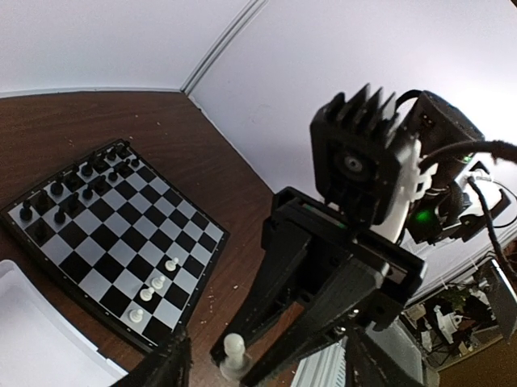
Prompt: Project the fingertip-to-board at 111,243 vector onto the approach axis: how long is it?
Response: roughly 8.0 inches

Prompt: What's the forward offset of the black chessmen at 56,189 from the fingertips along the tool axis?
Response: roughly 8.1 inches

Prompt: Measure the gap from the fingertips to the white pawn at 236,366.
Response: roughly 0.9 inches

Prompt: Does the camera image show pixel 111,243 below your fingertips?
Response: no

